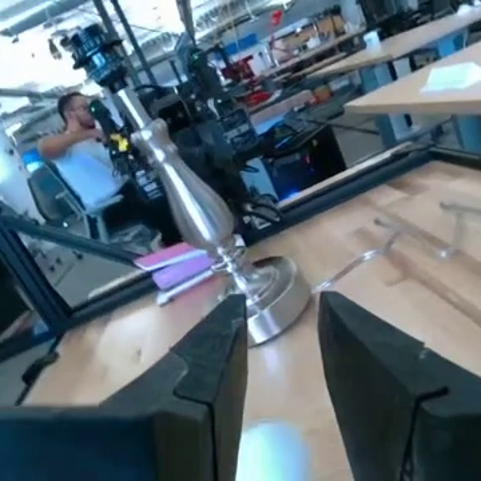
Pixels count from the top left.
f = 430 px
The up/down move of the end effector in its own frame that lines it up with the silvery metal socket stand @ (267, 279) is 15.7 centimetres down.
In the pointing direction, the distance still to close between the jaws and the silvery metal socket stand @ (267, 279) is 34.3 centimetres.
